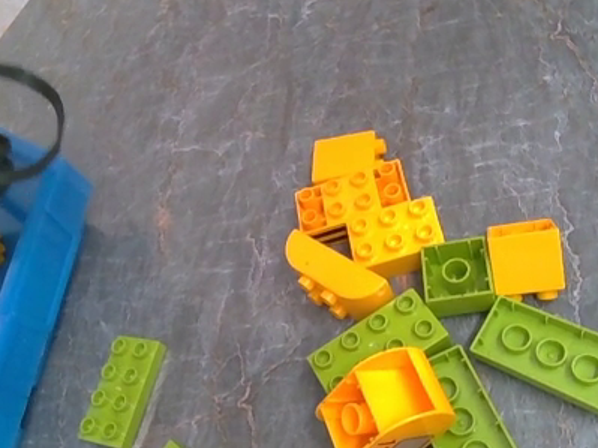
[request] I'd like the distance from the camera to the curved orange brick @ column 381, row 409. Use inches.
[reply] About 9 in.
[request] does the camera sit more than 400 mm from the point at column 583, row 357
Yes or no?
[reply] no
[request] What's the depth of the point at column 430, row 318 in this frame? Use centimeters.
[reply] Close to 28 cm.
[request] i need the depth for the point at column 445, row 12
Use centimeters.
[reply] Around 42 cm.
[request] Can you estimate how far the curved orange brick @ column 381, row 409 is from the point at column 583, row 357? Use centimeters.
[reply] About 10 cm, straight-line.
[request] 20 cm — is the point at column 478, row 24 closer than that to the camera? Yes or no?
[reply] no
